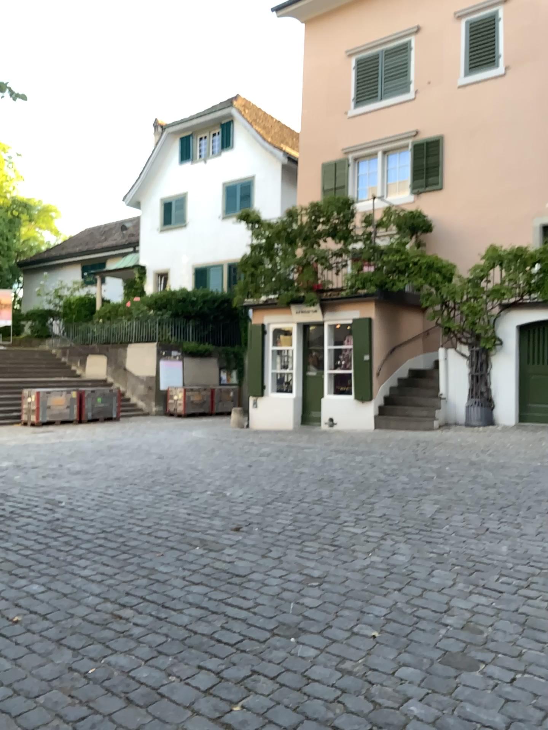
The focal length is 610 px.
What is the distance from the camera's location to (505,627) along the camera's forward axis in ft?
10.4

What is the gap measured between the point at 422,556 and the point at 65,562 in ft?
8.11

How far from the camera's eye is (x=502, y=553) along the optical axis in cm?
429

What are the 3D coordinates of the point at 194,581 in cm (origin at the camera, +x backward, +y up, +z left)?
(-381, -140, 49)

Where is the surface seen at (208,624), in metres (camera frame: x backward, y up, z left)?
(-3.19, -1.40, 0.34)

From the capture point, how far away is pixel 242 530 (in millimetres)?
4938

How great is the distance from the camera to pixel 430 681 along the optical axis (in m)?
2.63

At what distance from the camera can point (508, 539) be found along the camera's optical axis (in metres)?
4.62

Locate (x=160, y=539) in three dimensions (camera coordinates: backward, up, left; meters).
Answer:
(-4.70, -1.40, 0.87)

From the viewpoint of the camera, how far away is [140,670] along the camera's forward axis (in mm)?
2734

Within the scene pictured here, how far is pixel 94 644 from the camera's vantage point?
298cm

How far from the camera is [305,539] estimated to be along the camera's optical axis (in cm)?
471

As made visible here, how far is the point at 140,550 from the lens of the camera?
4430mm

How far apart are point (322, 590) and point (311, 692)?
3.73ft
